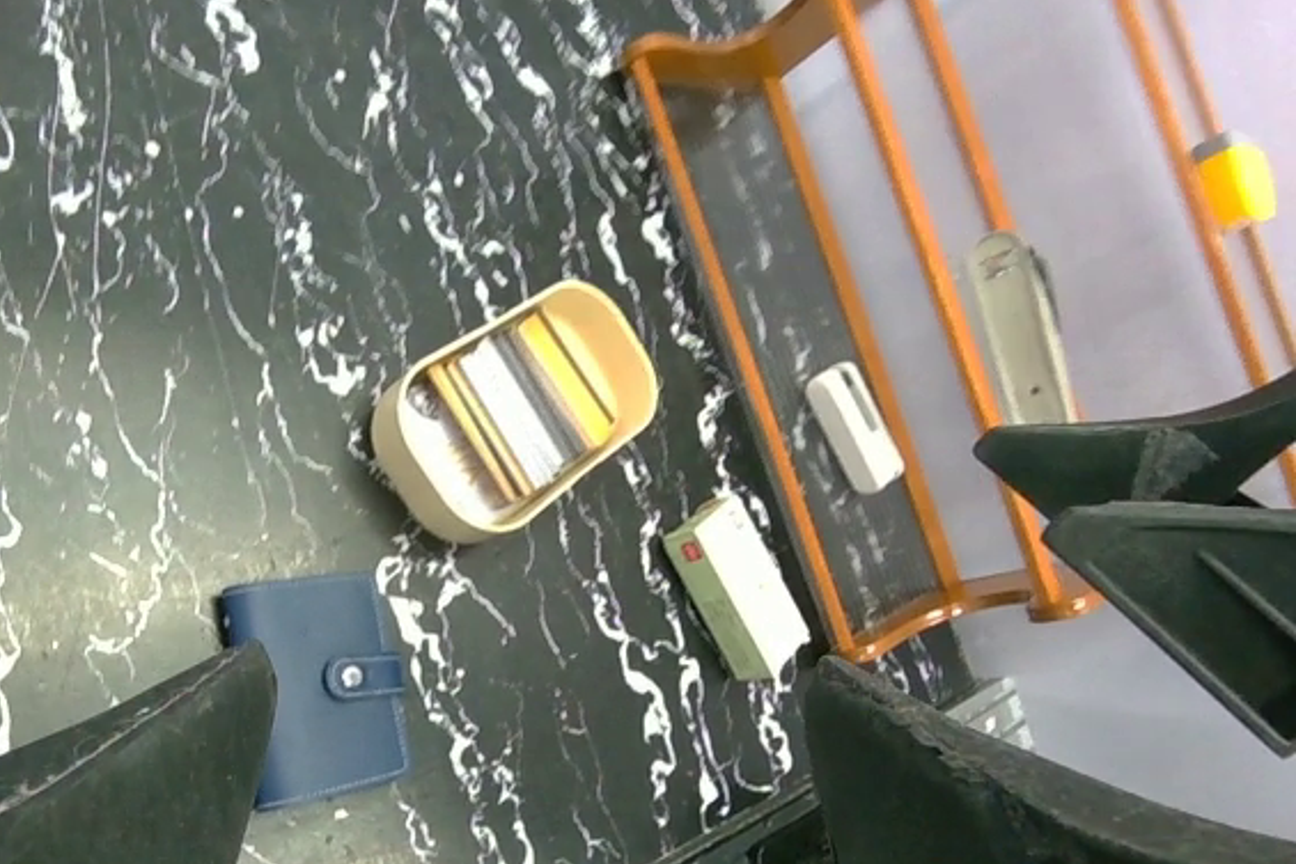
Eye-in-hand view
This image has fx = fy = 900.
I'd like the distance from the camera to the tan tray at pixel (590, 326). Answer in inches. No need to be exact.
22 inches.
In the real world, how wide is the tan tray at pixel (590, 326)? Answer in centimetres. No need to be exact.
10 centimetres.
